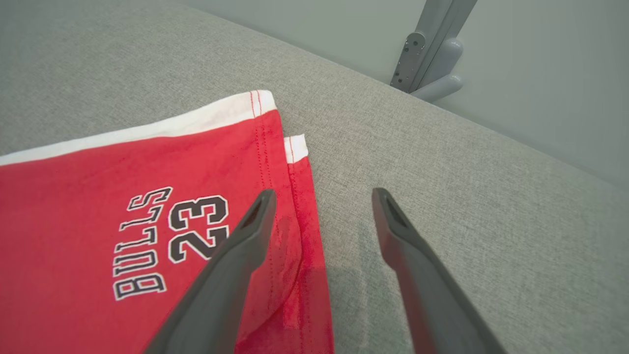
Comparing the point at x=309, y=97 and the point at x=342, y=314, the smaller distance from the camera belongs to the point at x=342, y=314.
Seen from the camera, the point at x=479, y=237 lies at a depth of 15.7 centimeters.
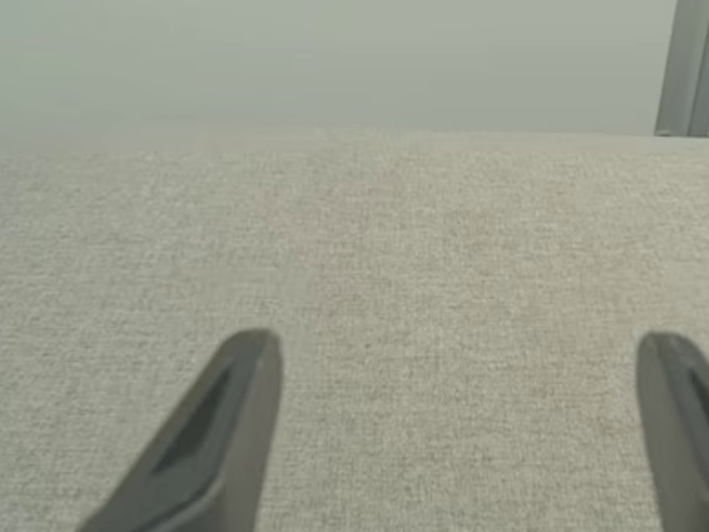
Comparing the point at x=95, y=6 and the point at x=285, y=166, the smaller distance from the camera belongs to the point at x=285, y=166.
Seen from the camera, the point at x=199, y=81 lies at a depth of 80.0 centimeters.
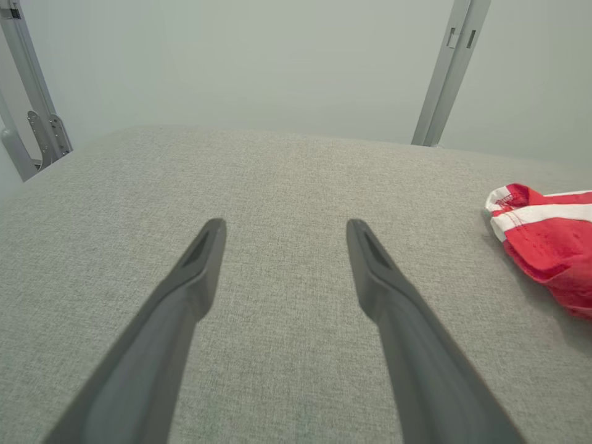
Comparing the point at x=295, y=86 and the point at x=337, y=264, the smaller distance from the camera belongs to the point at x=337, y=264.
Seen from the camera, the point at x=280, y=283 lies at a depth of 22.0 centimeters.
